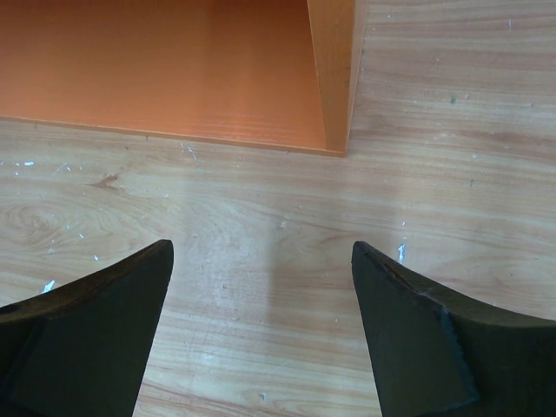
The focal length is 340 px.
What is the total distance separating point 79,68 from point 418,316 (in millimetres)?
289

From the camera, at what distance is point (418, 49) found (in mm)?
223

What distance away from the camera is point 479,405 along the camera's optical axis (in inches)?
2.48

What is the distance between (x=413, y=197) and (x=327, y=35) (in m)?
0.142

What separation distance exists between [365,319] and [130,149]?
208mm

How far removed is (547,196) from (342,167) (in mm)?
121

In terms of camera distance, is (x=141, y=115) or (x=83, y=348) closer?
(x=83, y=348)

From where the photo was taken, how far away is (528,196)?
0.653ft

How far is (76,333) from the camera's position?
7.9cm

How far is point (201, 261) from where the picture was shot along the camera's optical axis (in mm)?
232

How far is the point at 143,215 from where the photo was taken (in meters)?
0.244

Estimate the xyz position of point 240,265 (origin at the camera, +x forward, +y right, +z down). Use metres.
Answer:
(0.226, -0.024, 0.039)

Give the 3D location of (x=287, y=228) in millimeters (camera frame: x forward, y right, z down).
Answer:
(224, 8, 15)

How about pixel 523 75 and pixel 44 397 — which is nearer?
pixel 44 397

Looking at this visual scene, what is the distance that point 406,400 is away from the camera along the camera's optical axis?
0.090 meters

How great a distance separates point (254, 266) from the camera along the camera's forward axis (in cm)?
22.4

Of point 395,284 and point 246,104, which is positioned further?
point 246,104
